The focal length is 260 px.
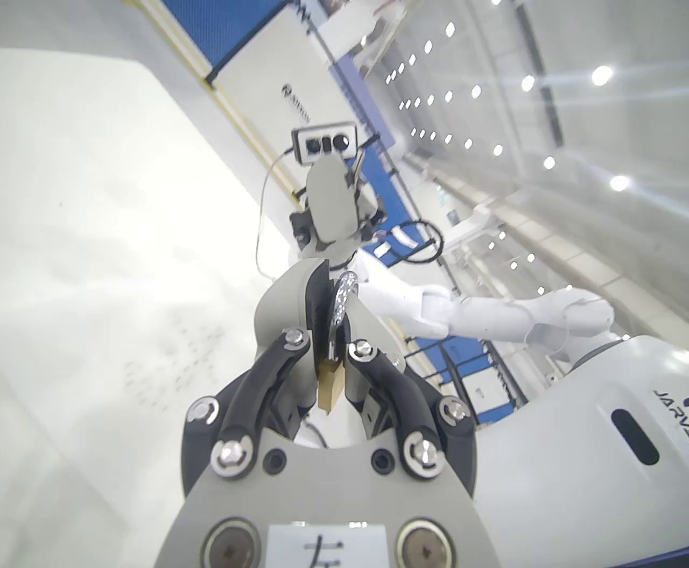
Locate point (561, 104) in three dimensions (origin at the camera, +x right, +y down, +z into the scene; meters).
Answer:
(3.691, -2.954, 3.854)

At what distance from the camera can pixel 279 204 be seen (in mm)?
2717

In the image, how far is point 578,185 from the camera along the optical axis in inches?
171.56

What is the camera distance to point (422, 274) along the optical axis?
13.401 ft

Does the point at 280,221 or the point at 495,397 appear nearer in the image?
the point at 280,221

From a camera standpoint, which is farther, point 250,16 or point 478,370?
point 478,370

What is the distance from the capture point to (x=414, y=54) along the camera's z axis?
5.38 meters

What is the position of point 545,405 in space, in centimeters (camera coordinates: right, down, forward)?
(33.5, 19.4, 39.2)

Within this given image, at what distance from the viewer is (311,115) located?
263.9 cm

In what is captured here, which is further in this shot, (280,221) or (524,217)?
(524,217)

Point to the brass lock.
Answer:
(330, 389)

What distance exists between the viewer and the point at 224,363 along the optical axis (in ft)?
1.15

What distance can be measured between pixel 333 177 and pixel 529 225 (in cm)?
669.3

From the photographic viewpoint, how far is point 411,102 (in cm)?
624.3

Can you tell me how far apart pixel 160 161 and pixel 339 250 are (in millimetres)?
381

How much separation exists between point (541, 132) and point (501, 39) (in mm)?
1686

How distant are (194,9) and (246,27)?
1.590 feet

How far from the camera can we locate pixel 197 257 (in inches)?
15.56
